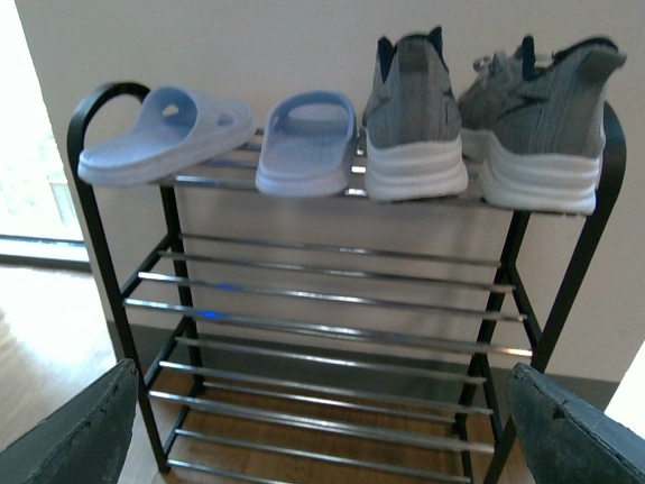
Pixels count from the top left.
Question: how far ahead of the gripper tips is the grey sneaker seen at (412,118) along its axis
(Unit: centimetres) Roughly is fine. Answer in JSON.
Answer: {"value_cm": 27}

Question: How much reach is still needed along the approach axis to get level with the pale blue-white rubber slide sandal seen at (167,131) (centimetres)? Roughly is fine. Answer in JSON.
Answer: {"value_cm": 38}

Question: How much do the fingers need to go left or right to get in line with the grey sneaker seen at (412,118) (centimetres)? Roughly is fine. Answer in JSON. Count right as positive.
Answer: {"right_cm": 9}

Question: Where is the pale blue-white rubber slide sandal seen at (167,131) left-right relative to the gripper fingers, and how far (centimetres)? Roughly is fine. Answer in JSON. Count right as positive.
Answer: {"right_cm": -13}

